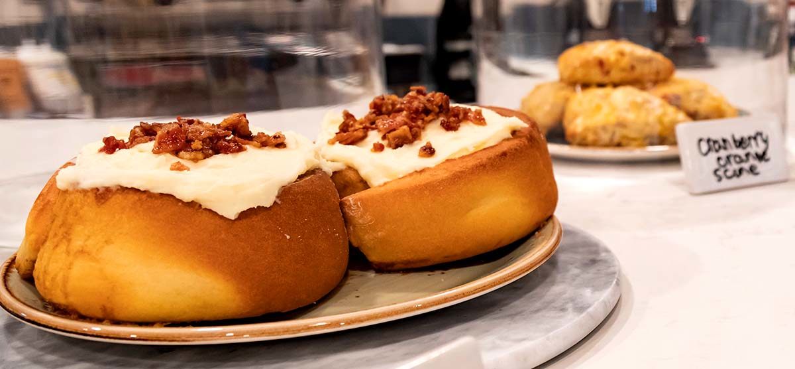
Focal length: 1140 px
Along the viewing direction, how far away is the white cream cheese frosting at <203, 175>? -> 0.402 m
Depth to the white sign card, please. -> 0.654 m
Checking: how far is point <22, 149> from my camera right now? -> 0.531 m
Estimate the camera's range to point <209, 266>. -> 0.397 m
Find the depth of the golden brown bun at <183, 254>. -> 0.395 m
